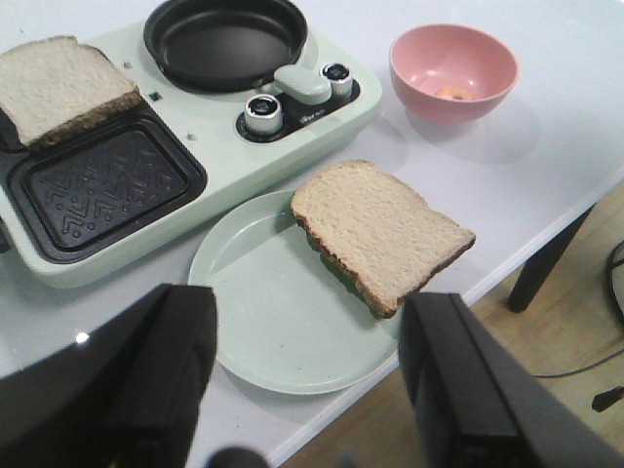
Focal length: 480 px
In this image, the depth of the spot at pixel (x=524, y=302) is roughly 1249 mm.
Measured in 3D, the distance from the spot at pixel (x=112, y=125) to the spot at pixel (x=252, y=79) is 135 mm.
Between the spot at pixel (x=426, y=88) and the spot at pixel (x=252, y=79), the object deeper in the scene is the spot at pixel (x=426, y=88).
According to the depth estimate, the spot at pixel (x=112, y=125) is 440 mm from the camera.
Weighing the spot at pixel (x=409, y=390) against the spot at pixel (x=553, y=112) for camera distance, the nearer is the spot at pixel (x=409, y=390).
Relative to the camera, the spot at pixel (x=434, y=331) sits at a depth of 95 mm.
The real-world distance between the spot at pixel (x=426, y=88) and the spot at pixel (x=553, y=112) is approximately 147 mm.
